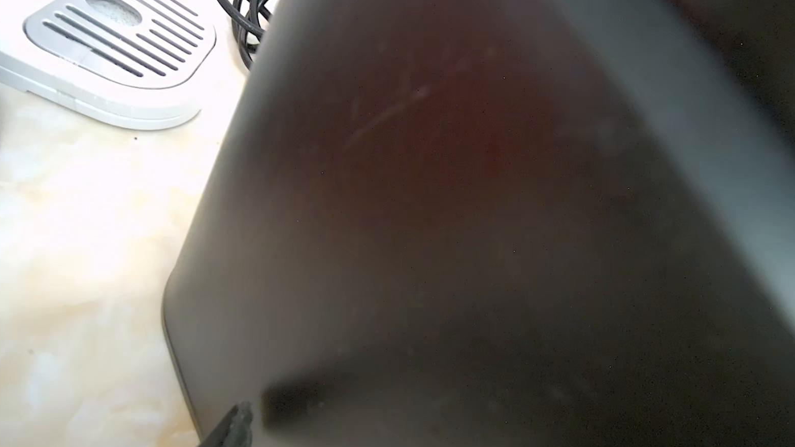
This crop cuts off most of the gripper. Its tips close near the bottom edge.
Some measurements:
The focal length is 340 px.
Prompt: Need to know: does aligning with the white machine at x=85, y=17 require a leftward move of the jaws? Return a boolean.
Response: true

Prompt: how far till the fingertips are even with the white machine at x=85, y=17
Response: around 6.0 in

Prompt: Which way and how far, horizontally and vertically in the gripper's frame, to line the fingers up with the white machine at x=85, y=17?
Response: 6.1 in to the left; 4.0 in up

